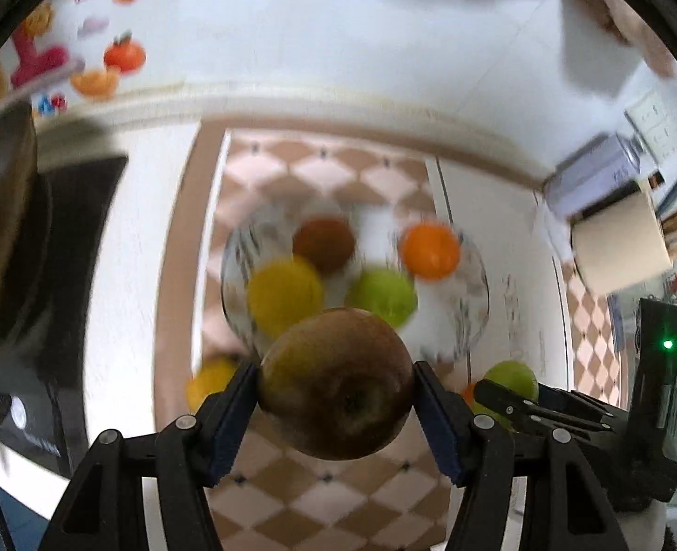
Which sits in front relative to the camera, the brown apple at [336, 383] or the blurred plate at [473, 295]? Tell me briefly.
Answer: The brown apple is closer.
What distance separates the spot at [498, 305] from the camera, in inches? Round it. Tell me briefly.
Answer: 13 inches.
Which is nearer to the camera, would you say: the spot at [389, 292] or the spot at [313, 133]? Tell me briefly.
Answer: That would be the spot at [389, 292].
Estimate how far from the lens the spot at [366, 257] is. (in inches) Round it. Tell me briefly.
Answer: Its depth is about 12 inches.
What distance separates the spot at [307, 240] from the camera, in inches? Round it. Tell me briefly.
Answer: Maybe 9 inches.
